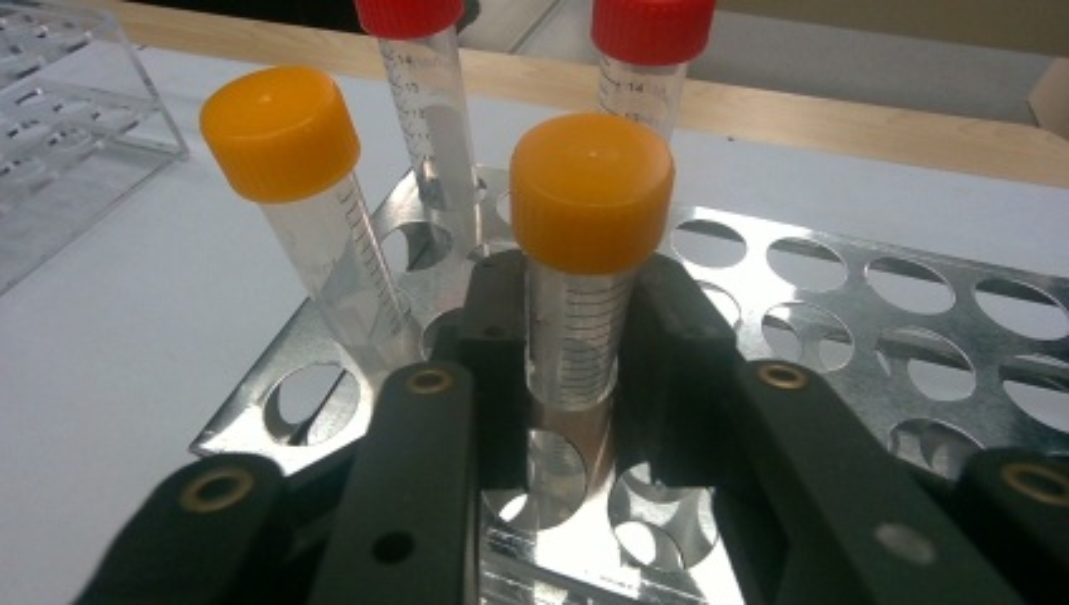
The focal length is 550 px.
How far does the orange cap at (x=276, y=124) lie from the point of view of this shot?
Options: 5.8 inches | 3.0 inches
3.0 inches
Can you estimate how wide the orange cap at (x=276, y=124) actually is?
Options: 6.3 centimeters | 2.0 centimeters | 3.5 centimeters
2.0 centimeters
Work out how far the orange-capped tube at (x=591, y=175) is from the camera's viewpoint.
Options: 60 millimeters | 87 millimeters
60 millimeters
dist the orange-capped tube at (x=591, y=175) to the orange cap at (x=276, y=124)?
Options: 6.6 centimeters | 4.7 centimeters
4.7 centimeters
